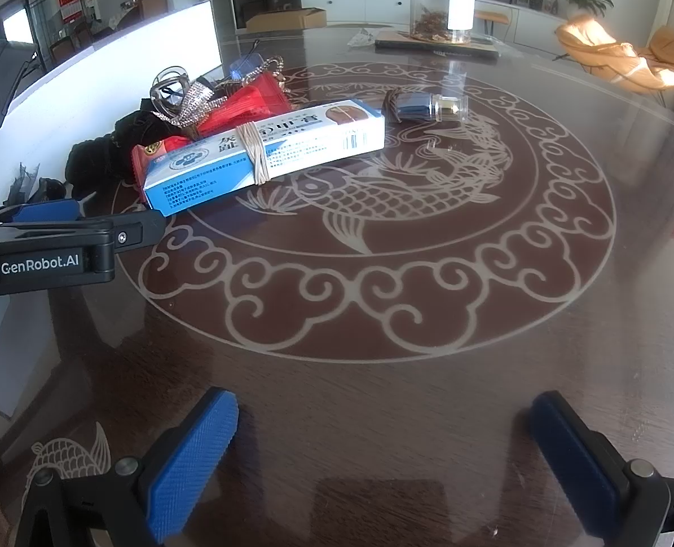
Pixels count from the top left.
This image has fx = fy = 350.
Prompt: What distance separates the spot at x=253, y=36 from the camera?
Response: 51.3cm

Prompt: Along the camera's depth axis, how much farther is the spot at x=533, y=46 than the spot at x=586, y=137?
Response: 160.7cm

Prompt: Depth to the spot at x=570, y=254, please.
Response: 14.4cm

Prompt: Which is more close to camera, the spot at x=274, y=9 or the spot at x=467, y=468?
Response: The spot at x=467, y=468

